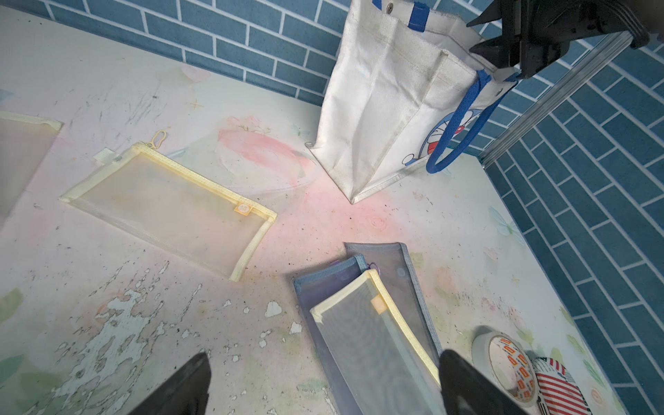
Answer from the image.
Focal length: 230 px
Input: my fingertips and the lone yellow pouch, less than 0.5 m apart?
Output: yes
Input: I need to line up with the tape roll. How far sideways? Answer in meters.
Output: right by 0.237
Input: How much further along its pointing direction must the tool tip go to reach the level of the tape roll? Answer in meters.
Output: 0.172
